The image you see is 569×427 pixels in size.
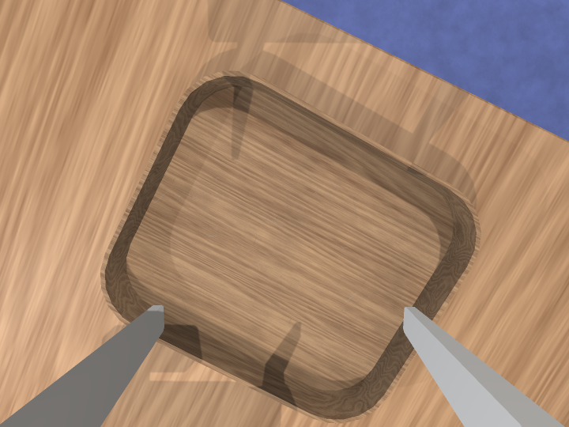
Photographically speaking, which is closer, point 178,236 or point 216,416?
point 178,236

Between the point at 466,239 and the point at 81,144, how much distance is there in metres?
0.31

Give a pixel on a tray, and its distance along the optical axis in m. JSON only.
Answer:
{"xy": [287, 247], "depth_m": 0.284}

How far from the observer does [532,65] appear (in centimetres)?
101.1

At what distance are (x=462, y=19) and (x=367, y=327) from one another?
1053mm

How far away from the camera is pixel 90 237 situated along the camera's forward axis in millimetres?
287

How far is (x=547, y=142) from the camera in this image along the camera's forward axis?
274 mm

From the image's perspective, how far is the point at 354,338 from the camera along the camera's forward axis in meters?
0.30

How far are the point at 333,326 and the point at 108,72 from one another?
0.894ft

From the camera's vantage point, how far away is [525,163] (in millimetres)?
276

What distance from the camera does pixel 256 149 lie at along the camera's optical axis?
27.3cm

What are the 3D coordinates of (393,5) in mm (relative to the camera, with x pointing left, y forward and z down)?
(-310, 989, -594)

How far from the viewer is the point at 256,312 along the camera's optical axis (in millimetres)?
293

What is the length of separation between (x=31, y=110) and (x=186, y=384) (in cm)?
26.0

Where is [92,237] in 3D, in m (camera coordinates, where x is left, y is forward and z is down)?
(0.159, 0.287, 0.020)

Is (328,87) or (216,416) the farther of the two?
(216,416)

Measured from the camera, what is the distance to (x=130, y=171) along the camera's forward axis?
279mm
